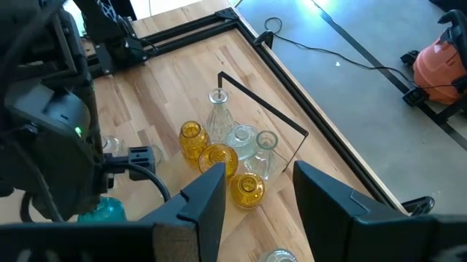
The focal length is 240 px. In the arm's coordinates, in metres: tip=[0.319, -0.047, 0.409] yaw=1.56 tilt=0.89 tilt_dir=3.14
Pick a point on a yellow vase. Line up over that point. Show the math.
Yellow vase: pixel (246, 185)
Spot straight below the gripper: (244, 245)
Error right in the image ≈ 0.002 m
Error up in the image ≈ 0.081 m
Image right, in the arm's axes = (cos(yaw), sin(yaw)) = (cos(1.56), sin(1.56)) = (0.011, 1.000)
Image up, in the arm's axes = (-sin(yaw), cos(yaw)) = (-1.000, 0.011)
Move = error right * image right + error up * image up = 0.002 * (0.011, 1.000) + 0.081 * (-1.000, 0.011) = (-0.081, 0.003) m
New position = tip + move = (0.319, -0.047) + (-0.081, 0.003) = (0.238, -0.044) m
Distance to move = sqrt((-0.081)^2 + 0.003^2) = 0.081 m
Already lined up (within 0.02 m)? 0.081 >= 0.02, so no
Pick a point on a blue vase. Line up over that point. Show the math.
Blue vase: pixel (109, 212)
Spot straight below the gripper: (244, 245)
Error right in the image ≈ -0.204 m
Error up in the image ≈ 0.032 m
Image right, in the arm's axes = (cos(yaw), sin(yaw)) = (cos(1.56), sin(1.56)) = (0.011, 1.000)
Image up, in the arm's axes = (-sin(yaw), cos(yaw)) = (-1.000, 0.011)
Move = error right * image right + error up * image up = -0.204 * (0.011, 1.000) + 0.032 * (-1.000, 0.011) = (-0.034, -0.204) m
New position = tip + move = (0.319, -0.047) + (-0.034, -0.204) = (0.285, -0.251) m
Distance to move = sqrt((-0.034)^2 + (-0.204)^2) = 0.207 m
Already lined up (within 0.02 m)? 0.207 >= 0.02, so no
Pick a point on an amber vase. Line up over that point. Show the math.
Amber vase: pixel (193, 137)
Spot straight below the gripper: (244, 245)
Error right in the image ≈ -0.092 m
Error up in the image ≈ 0.162 m
Image right, in the arm's axes = (cos(yaw), sin(yaw)) = (cos(1.56), sin(1.56)) = (0.011, 1.000)
Image up, in the arm's axes = (-sin(yaw), cos(yaw)) = (-1.000, 0.011)
Move = error right * image right + error up * image up = -0.092 * (0.011, 1.000) + 0.162 * (-1.000, 0.011) = (-0.163, -0.090) m
New position = tip + move = (0.319, -0.047) + (-0.163, -0.090) = (0.156, -0.137) m
Distance to move = sqrt((-0.163)^2 + (-0.090)^2) = 0.186 m
Already lined up (within 0.02 m)? 0.186 >= 0.02, so no
